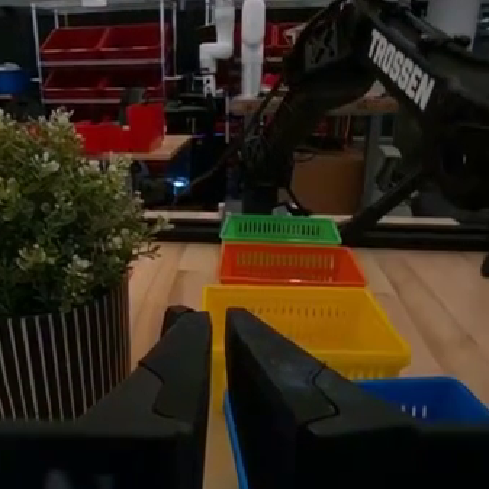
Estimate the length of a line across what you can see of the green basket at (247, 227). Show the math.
True size ≈ 15.9 cm
Opposite edges: (222, 227), (337, 231)
Size in the image = √((337 − 222)² + (231 − 227)²) = 115 px
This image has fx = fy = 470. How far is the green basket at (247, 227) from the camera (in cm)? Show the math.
Distance from the camera = focal length × true size ÷ size in the image = 470 × 15.9 ÷ 115 = 65.0 cm
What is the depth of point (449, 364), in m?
0.434
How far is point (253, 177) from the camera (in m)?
0.677
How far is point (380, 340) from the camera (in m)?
0.381
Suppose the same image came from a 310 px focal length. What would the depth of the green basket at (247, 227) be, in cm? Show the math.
Distance from the camera = focal length × true size ÷ size in the image = 310 × 15.9 ÷ 115 = 42.9 cm
